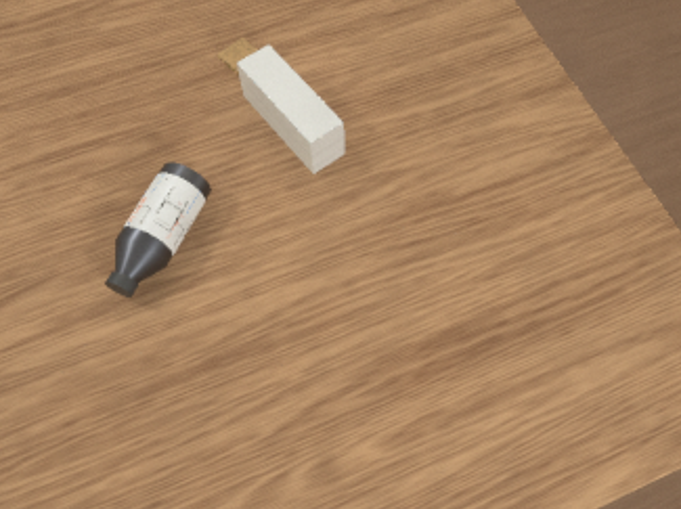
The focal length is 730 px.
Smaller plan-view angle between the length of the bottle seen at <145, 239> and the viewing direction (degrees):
26
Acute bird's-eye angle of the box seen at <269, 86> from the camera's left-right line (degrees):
53
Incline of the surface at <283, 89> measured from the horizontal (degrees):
0
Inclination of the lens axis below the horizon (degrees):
64
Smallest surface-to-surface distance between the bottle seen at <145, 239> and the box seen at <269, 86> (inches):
4.3
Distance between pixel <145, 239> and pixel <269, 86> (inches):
8.8
